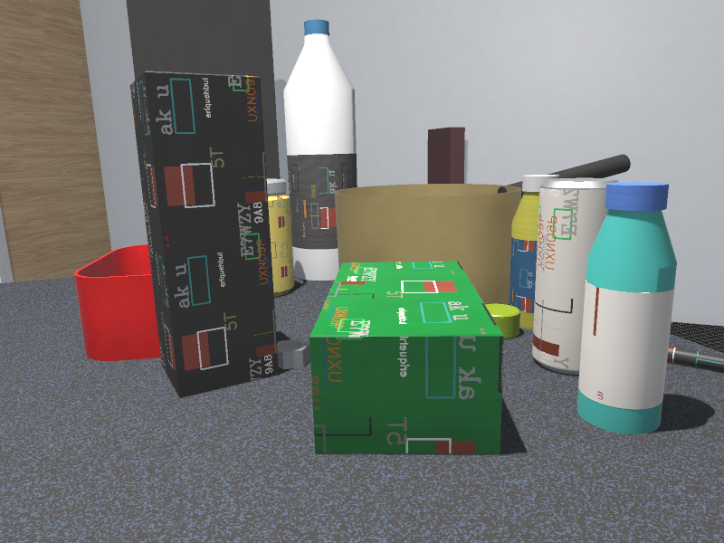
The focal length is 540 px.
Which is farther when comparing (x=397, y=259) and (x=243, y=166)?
(x=397, y=259)

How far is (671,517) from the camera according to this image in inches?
9.07

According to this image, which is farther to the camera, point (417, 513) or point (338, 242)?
point (338, 242)

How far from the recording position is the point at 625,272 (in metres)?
0.280

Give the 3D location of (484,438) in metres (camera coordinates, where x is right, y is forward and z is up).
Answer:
(0.064, 0.278, -0.087)

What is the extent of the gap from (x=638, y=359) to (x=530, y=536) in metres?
0.120

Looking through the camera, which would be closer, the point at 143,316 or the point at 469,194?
the point at 143,316

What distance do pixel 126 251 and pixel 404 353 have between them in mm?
385

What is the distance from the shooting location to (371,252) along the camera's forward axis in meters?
0.519

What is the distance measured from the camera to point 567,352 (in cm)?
37.1

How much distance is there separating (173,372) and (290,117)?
383mm

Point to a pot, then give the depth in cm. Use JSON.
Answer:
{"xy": [443, 224], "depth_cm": 49.1}

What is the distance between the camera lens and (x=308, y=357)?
0.411 meters

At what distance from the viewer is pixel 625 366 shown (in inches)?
11.41

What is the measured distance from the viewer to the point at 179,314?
0.346m

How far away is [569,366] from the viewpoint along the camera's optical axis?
1.222ft

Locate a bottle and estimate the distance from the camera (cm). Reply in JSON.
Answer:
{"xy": [627, 311], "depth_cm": 28.4}

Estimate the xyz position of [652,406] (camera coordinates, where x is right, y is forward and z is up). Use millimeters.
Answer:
(160, 295, -75)

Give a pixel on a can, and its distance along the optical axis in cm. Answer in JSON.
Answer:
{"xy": [565, 267], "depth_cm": 36.1}

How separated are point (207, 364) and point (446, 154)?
8.806 ft

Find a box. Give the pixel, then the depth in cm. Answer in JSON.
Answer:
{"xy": [207, 226], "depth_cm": 34.5}
